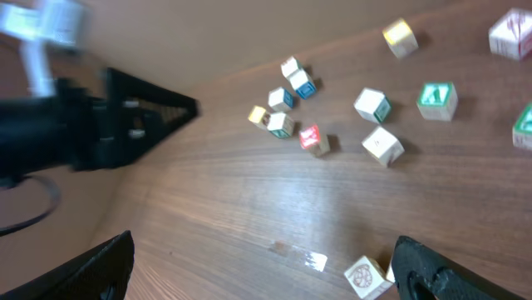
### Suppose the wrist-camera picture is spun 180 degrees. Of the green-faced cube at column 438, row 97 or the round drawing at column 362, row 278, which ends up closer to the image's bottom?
the green-faced cube

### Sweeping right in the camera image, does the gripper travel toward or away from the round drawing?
toward

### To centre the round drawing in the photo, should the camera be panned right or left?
right

